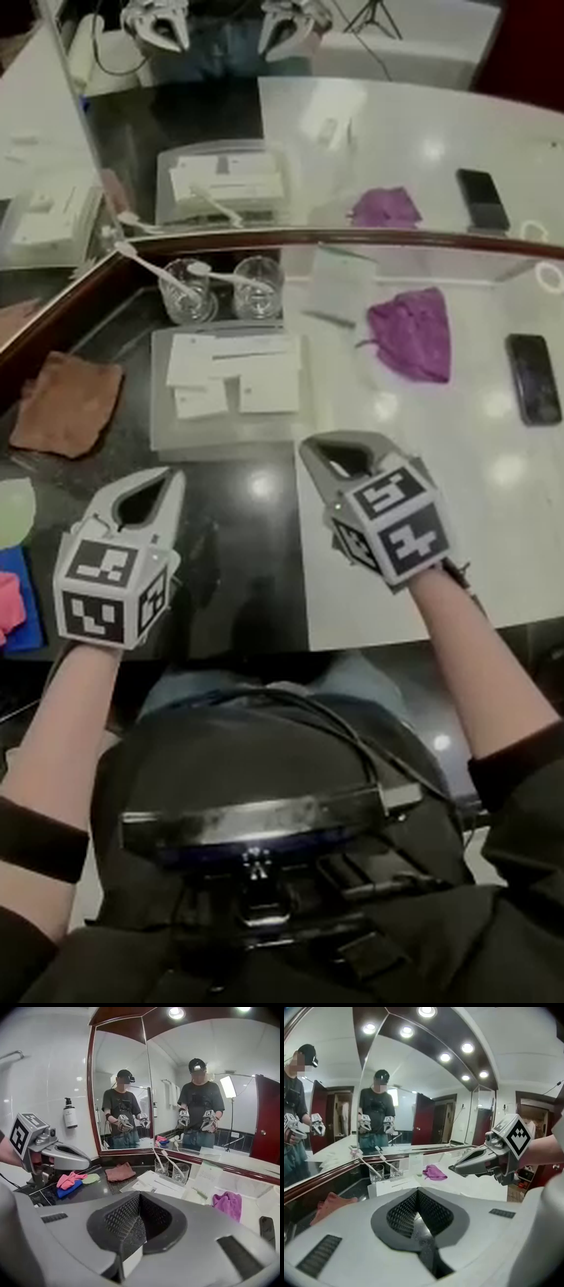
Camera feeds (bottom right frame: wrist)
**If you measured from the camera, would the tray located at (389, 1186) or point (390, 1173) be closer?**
The tray located at (389, 1186)

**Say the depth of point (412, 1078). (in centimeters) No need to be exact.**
146 cm

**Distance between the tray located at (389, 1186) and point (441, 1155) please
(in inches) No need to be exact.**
22 in

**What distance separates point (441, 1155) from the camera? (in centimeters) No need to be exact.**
77 cm

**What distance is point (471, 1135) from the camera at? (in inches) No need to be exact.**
60 in

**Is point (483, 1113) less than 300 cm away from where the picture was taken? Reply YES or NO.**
YES

